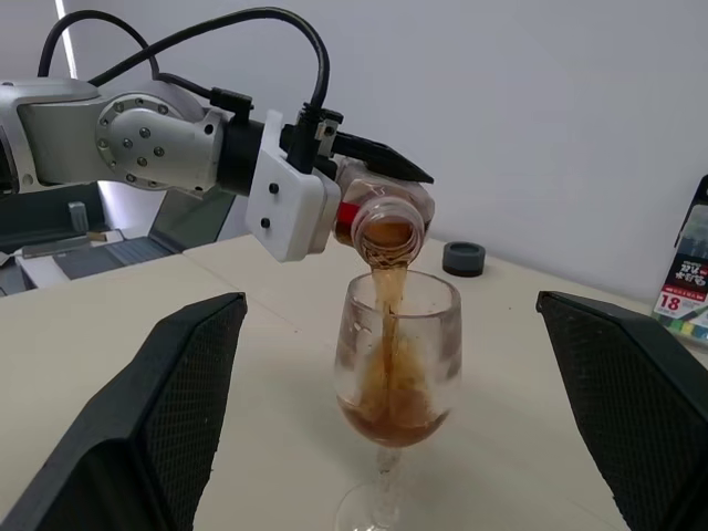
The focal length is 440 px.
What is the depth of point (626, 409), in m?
0.07
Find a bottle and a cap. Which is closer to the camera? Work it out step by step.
Bottle: at (384, 215), depth ≈ 23.1 cm
Cap: at (462, 257), depth ≈ 66.0 cm
Compare the depths: 23.1 < 66.0
Closer: bottle
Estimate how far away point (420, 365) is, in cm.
22.6
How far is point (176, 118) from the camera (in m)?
0.25
